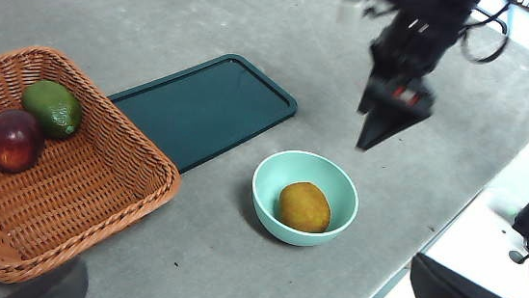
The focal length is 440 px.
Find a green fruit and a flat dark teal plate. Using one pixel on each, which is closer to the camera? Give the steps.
Green fruit: pixel (54, 106), depth ≈ 49.6 cm
Flat dark teal plate: pixel (206, 106), depth ≈ 63.0 cm
Comparison: 49.6 < 63.0
Closer: green fruit
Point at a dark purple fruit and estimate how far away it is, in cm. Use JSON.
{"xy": [12, 137], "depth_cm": 45.2}
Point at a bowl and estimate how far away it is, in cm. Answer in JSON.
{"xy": [268, 205], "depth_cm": 51.4}
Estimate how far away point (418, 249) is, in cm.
52.6
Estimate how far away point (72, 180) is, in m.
0.494
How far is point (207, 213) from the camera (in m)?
0.507
